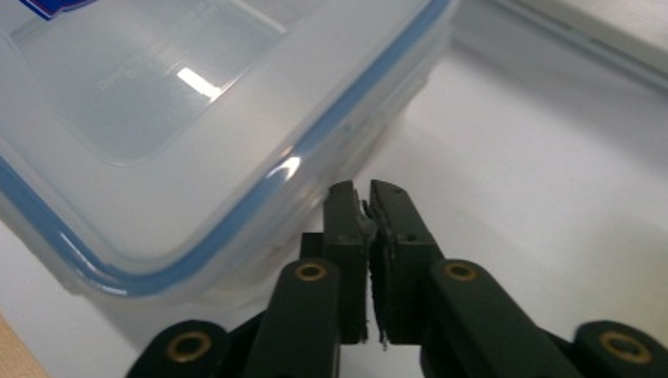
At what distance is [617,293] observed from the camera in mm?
135

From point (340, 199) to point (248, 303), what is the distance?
0.190 feet

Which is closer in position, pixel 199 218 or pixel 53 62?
pixel 199 218

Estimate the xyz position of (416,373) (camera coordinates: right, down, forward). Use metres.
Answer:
(0.028, 0.063, 0.127)

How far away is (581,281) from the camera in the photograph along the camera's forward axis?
0.14 meters

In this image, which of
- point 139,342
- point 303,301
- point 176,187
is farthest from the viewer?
point 176,187

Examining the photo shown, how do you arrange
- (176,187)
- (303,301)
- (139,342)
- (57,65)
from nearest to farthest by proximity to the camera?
(303,301), (139,342), (176,187), (57,65)

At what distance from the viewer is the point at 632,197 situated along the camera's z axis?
0.15 meters

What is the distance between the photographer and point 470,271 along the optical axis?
0.222 ft

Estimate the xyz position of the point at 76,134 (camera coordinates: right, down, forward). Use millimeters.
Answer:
(-116, -25, 165)

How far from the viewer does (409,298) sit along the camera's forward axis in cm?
7.4

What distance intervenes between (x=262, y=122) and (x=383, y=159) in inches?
2.23

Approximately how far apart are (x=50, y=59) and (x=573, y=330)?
25.6 centimetres

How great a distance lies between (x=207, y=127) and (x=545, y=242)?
148mm

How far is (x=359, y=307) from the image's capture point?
0.07 meters

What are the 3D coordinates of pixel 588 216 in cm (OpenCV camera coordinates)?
(10.0, 1.1, 14.6)

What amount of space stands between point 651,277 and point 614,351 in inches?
4.56

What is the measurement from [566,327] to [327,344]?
119 millimetres

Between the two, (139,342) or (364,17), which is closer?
(139,342)

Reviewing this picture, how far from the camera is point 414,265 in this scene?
74 mm

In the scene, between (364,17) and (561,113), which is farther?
(364,17)

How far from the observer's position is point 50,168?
0.16m

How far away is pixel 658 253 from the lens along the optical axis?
0.459ft
